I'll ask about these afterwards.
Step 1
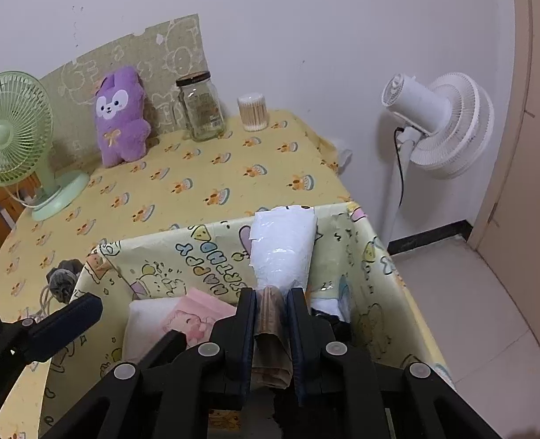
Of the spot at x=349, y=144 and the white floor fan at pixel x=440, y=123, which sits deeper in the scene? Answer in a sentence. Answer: The spot at x=349, y=144 is the more distant one.
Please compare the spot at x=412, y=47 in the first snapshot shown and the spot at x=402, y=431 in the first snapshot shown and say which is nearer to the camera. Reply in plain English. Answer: Should be the spot at x=402, y=431 in the first snapshot shown.
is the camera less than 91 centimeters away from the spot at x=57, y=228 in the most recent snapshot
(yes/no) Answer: yes
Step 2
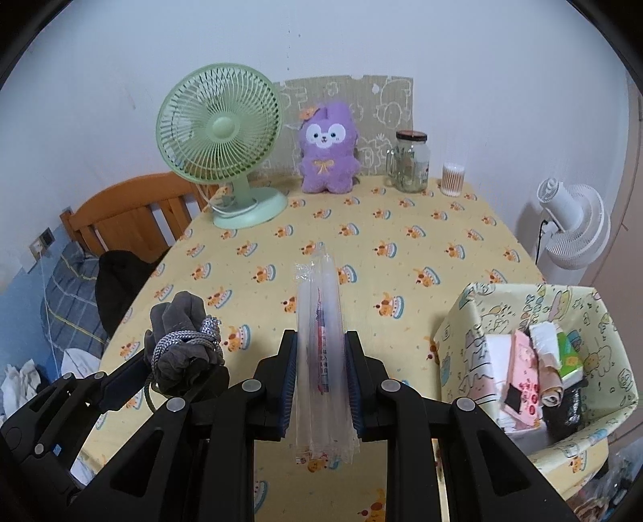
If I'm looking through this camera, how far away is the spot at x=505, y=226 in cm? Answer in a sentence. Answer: It's 39.8 centimeters away.
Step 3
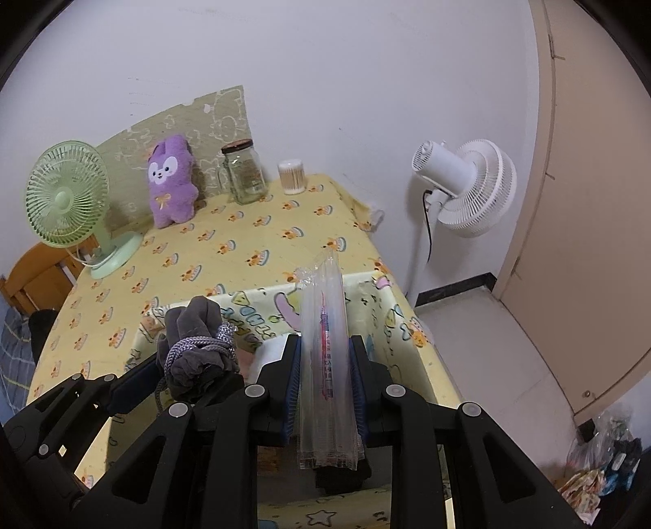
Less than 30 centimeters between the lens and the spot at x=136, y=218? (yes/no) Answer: no
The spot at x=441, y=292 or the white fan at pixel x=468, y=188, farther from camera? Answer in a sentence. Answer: The spot at x=441, y=292 lies farther out.
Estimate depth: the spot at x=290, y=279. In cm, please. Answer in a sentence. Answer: Its depth is about 32.4 centimeters.
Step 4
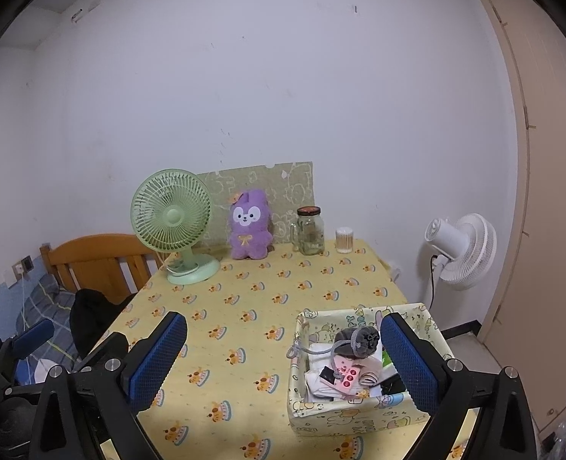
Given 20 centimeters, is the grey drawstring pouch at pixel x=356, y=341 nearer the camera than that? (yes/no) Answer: no
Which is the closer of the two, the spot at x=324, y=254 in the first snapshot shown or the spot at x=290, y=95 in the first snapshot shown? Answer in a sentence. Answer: The spot at x=324, y=254 in the first snapshot shown is closest.
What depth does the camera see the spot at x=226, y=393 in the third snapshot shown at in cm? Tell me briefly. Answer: Somewhere near 10.7 centimeters.
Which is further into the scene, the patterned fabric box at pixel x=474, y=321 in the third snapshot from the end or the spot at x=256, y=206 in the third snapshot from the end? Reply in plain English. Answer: The spot at x=256, y=206 in the third snapshot from the end, I'd say.
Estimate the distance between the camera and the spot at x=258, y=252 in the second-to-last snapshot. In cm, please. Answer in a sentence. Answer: The depth is 37.9 centimeters.
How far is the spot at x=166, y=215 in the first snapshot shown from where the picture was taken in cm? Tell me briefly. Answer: 35.7 centimeters or so.
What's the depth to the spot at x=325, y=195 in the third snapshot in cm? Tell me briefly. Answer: Roughly 50.8 centimeters from the viewpoint.
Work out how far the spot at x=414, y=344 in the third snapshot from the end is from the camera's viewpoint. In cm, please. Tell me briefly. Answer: 25.0 centimeters from the camera.
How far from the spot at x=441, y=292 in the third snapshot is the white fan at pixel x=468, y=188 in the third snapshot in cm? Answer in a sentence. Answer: It comes to 71.3 centimeters.
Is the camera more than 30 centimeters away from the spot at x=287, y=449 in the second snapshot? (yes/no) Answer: no
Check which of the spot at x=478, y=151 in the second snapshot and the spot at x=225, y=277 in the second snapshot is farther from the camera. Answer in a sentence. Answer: The spot at x=478, y=151 in the second snapshot, it's more distant.
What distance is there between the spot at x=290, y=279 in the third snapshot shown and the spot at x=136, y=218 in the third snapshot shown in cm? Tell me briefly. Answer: Approximately 59.1 centimeters.
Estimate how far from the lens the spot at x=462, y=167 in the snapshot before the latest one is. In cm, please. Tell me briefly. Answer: Estimated at 50.3 centimeters.
